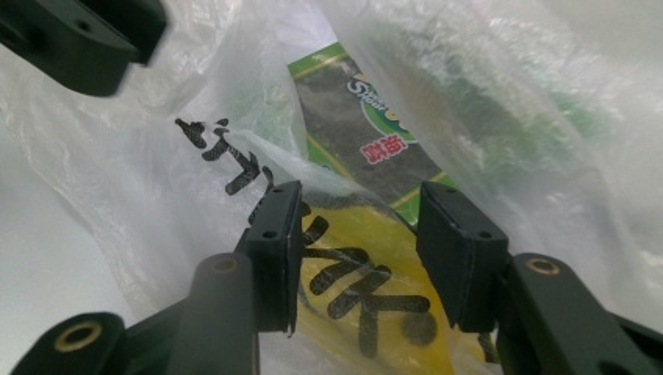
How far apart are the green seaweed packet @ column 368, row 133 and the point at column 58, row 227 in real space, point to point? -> 6.3 inches.
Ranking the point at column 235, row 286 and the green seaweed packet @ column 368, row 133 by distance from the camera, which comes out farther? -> The green seaweed packet @ column 368, row 133.
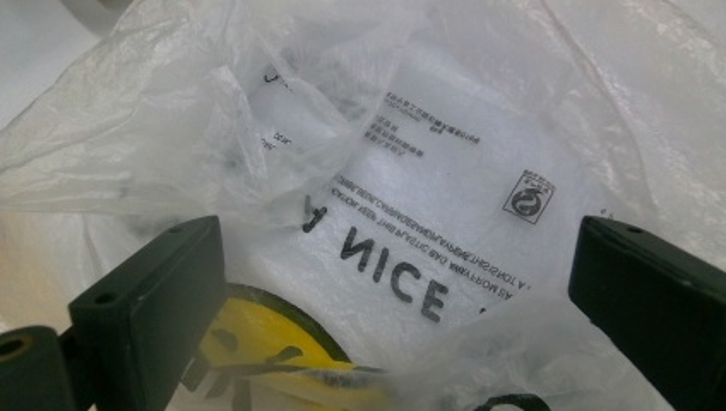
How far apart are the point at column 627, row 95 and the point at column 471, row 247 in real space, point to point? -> 4.7 inches.
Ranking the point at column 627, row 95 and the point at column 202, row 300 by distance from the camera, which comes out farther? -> The point at column 627, row 95.
